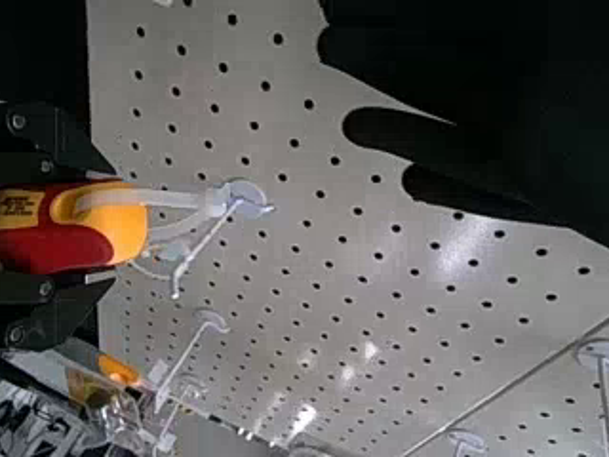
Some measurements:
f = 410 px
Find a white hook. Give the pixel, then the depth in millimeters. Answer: column 246, row 198, 309 millimeters
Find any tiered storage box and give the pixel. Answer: tiered storage box not visible
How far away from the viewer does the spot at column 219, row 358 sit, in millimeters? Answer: 468
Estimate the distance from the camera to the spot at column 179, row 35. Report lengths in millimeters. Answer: 248
